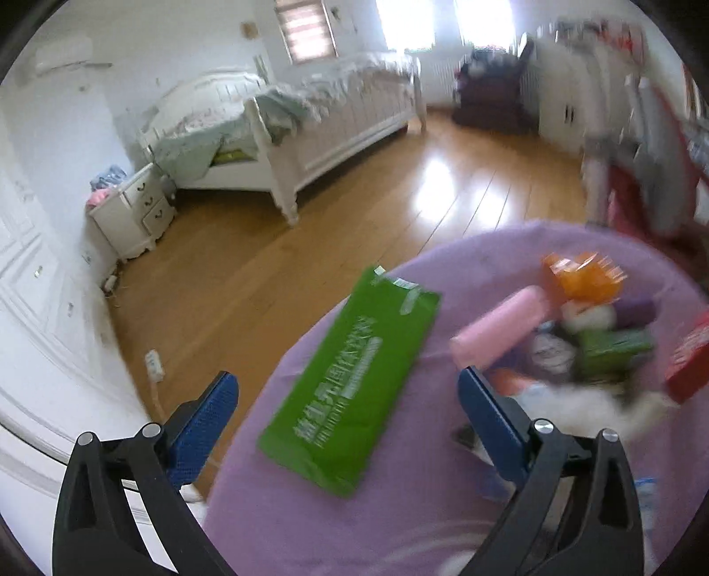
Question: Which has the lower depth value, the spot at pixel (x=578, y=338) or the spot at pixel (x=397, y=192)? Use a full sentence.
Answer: Of the spot at pixel (x=578, y=338) and the spot at pixel (x=397, y=192), the one in front from the camera's view is the spot at pixel (x=578, y=338).

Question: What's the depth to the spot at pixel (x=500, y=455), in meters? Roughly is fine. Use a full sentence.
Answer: The depth of the spot at pixel (x=500, y=455) is 0.06 m.

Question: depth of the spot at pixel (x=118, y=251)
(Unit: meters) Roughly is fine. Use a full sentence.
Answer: The picture puts the spot at pixel (x=118, y=251) at a depth of 1.69 m.

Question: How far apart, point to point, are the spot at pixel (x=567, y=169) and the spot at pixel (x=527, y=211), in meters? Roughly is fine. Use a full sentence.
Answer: The distance from the spot at pixel (x=567, y=169) to the spot at pixel (x=527, y=211) is 0.94 m.

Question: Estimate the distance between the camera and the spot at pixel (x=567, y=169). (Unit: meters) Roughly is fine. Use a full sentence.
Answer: The distance between the lens and the spot at pixel (x=567, y=169) is 1.39 m.

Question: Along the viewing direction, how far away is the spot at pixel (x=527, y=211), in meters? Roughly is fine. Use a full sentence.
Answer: The camera is separated from the spot at pixel (x=527, y=211) by 1.13 m.

